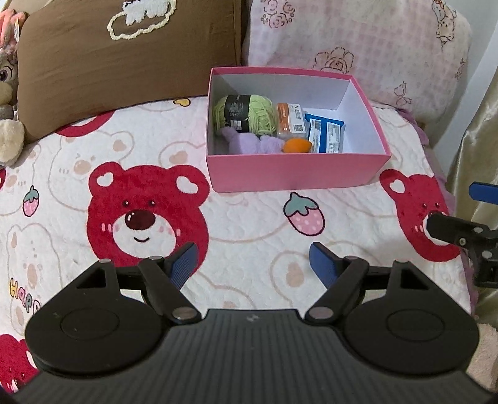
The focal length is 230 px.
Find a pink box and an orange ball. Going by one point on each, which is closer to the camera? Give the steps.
Pink box: at (296, 174), depth ≈ 35.2 cm
Orange ball: at (297, 145), depth ≈ 39.3 cm
Compare the depths: 35.2 < 39.3
Closer: pink box
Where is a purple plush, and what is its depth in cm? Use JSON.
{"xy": [249, 144], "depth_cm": 38.3}
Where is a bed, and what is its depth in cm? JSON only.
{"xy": [249, 224], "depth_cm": 36.9}
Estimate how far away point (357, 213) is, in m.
0.385
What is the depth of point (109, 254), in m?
0.319
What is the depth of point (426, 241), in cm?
35.5
